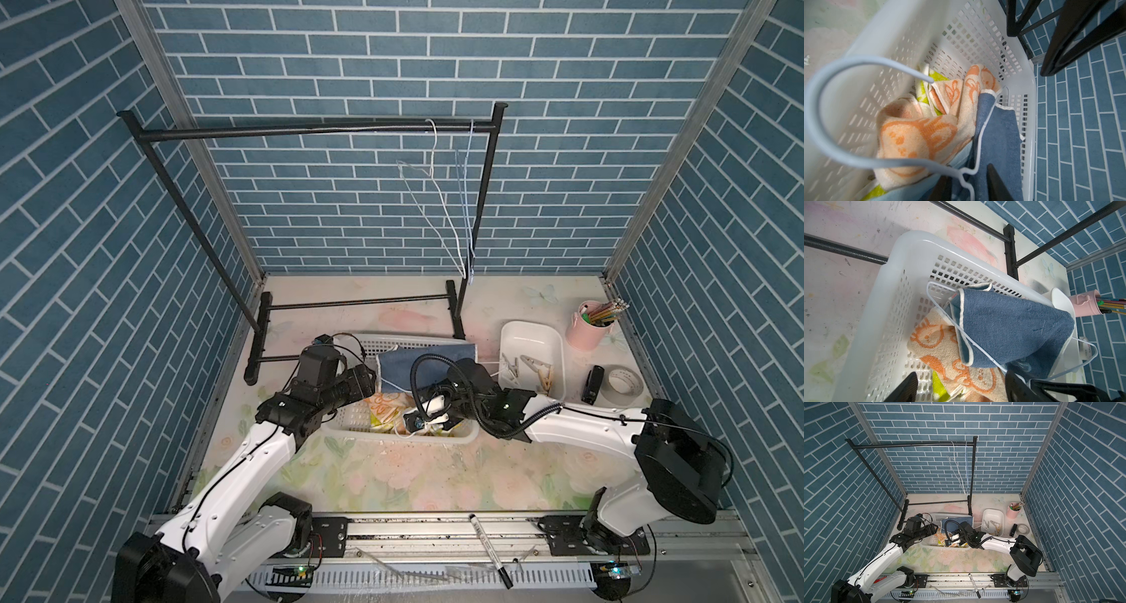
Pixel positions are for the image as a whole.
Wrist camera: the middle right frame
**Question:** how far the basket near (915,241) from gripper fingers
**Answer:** approx. 0.141 metres

